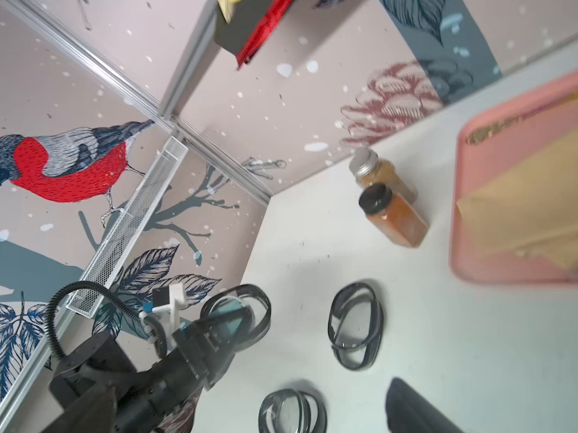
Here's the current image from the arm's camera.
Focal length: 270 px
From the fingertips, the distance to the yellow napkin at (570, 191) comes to three hundred ninety-seven millimetres.
